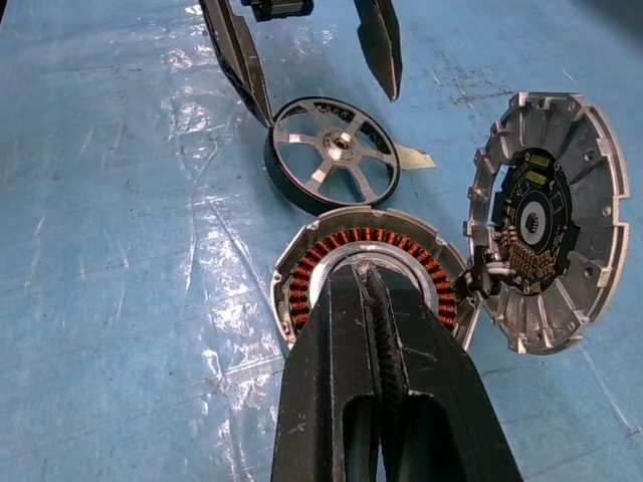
What's the depth to the surface at (233,339) (millimetres)?
Answer:
194 mm.
Where along the depth axis is the surface at (135,206), counting from the camera (millimetres)?
Answer:
236 mm.
How far away from the viewer does the surface at (20,242) sit (millimetres)?
Answer:
219 mm.
Ranking the surface at (566,28) and the surface at (125,302) by distance from the camera, which comes out farther?
Answer:
The surface at (566,28).
Need to know if the surface at (459,25) is further from the camera than the surface at (119,184). Return a boolean.
Answer:
True
